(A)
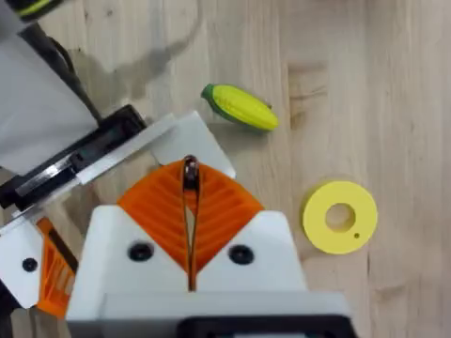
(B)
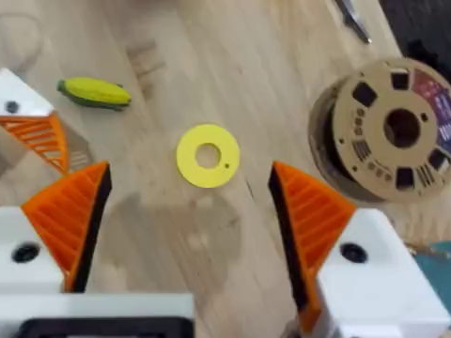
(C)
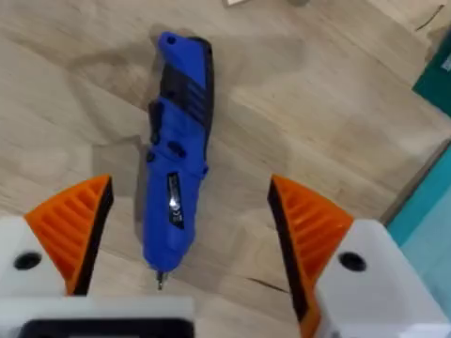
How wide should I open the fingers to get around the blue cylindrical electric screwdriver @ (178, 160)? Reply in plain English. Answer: Something like 0.049 m.
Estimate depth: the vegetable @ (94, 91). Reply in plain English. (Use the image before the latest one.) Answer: That's 0.444 m.
